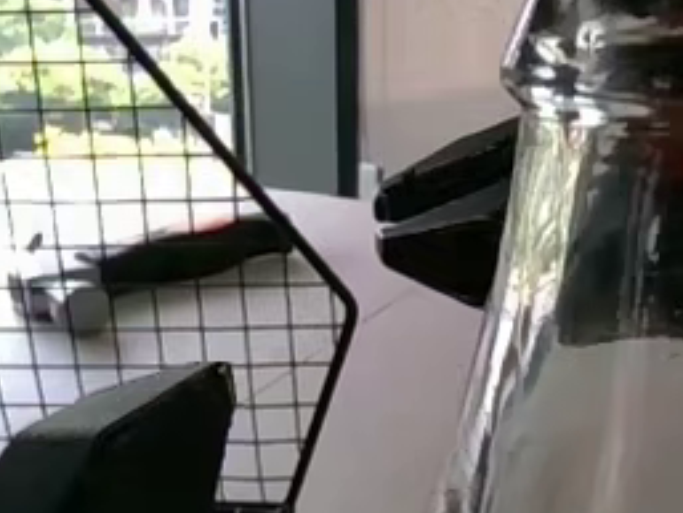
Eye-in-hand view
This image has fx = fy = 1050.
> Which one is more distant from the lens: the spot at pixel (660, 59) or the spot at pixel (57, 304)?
The spot at pixel (57, 304)
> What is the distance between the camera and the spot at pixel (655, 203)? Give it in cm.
8.7 centimeters
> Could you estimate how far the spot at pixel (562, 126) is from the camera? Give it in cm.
9.2 centimeters
